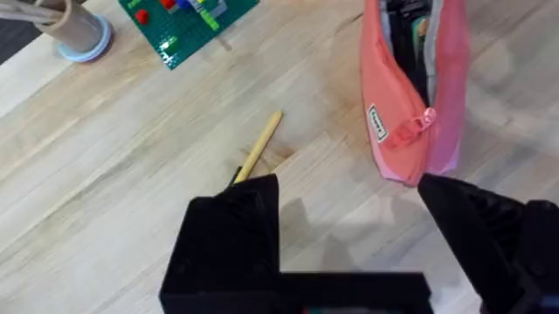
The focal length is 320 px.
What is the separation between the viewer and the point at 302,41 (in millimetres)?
409

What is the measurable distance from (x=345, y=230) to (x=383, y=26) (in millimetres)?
204

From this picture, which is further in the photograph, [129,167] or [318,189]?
[129,167]

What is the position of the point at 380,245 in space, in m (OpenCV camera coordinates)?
(0.107, 0.088, 0.328)

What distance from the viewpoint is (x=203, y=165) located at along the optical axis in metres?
0.39

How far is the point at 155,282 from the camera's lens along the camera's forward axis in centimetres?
35.9

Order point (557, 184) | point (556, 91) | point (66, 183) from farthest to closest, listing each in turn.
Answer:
point (66, 183), point (556, 91), point (557, 184)

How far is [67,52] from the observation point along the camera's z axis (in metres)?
0.45

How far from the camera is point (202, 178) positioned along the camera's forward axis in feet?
1.25

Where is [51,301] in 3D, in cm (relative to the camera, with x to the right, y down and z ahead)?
(-26.6, 16.6, 37.4)

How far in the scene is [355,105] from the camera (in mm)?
373

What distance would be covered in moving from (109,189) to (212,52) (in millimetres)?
222

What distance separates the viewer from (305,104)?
38.5 cm

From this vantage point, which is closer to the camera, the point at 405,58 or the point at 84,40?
the point at 405,58

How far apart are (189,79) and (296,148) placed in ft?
0.57

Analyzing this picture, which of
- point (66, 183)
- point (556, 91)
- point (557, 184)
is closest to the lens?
point (557, 184)

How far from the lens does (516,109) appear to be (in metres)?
0.34

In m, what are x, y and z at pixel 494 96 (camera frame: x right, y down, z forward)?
(0.239, -0.070, 0.348)

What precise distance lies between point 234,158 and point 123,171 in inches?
5.76

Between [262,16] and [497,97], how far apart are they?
30.1cm

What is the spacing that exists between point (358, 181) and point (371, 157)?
1.24 inches

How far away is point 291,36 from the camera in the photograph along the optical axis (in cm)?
41.4

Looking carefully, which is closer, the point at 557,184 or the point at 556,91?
the point at 557,184
